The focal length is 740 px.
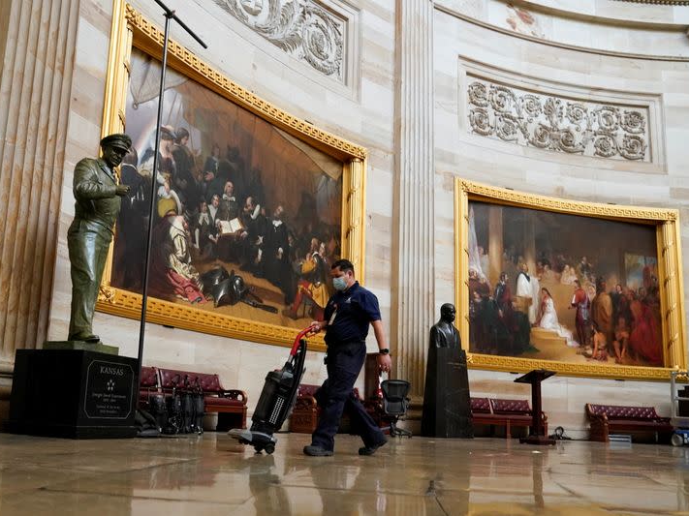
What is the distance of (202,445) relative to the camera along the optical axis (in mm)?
6267

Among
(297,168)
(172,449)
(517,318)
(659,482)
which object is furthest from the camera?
(517,318)

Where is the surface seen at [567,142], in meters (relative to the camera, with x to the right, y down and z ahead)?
(5.05, -2.62, 16.87)

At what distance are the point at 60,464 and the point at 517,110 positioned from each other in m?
14.6

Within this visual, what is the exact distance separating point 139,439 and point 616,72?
15.0 meters

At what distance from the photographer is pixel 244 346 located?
10.8 m

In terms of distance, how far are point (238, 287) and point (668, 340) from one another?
397 inches

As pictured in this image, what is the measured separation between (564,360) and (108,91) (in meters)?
10.7

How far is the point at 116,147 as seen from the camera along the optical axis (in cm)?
698

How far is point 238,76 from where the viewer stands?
11.4 m

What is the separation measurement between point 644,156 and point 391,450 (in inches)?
501

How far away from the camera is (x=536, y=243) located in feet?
51.5

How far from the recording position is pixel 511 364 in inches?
579

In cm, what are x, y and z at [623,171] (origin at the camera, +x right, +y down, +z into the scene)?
(634, -196, 1692)

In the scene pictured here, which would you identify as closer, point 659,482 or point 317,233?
point 659,482

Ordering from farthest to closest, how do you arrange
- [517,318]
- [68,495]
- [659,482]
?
[517,318], [659,482], [68,495]

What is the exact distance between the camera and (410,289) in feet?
45.0

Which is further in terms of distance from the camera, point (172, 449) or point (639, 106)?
point (639, 106)

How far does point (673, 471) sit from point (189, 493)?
432 centimetres

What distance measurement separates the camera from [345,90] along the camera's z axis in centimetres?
1372

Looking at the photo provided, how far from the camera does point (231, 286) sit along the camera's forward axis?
1062 centimetres

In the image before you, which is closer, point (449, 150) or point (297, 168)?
point (297, 168)

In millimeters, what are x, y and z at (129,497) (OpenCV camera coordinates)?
(-793, 882, 2703)
